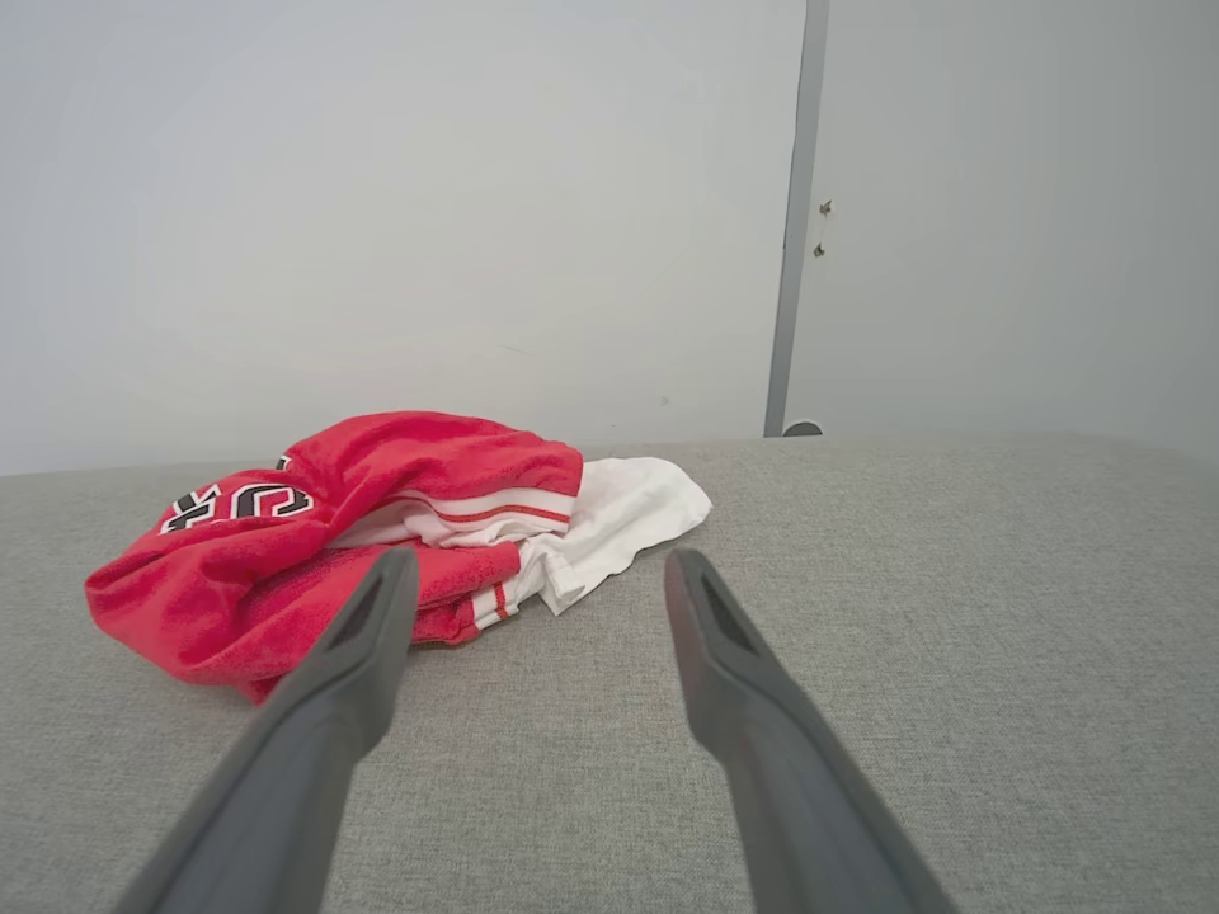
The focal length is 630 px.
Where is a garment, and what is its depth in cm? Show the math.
Position in the image: (221, 594)
Edge pixels: (97, 622), (580, 478)
Span in the image = sqrt((580 - 97)^2 + (622 - 478)^2) = 504 px
Real span ≈ 20.1 cm
Depth = focal length * real span / span in the image = 630 * 20.1 / 504 = 25.1 cm
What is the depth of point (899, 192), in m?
0.573
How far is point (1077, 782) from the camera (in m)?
0.195
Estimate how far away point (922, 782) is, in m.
0.201
